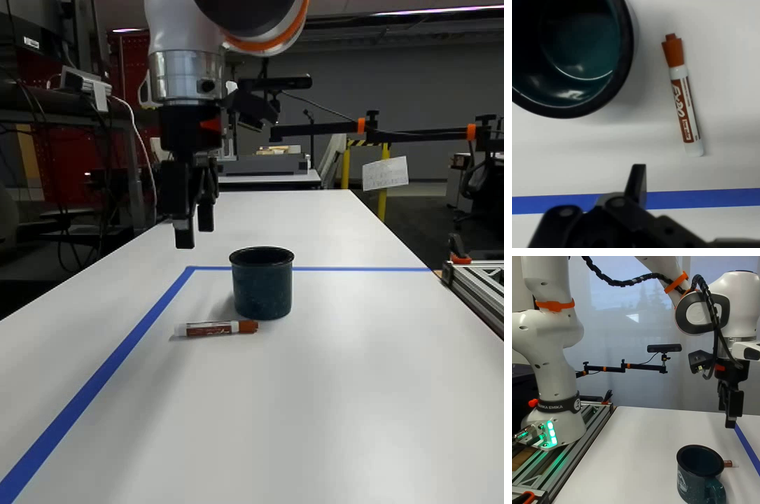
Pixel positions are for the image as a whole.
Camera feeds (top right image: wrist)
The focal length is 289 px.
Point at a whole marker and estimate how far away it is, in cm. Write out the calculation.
Position in the image: (684, 98)
Edge pixels: (670, 34), (695, 156)
Span in pixels = √((695 − 670)² + (156 − 34)²) = 125 px
Physical span ≈ 12.3 cm
Depth = focal length × physical span / span in pixels = 289 × 12.3 / 125 = 28.4 cm
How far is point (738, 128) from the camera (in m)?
0.30
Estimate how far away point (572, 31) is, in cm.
25.2
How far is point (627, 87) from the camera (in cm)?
28.4
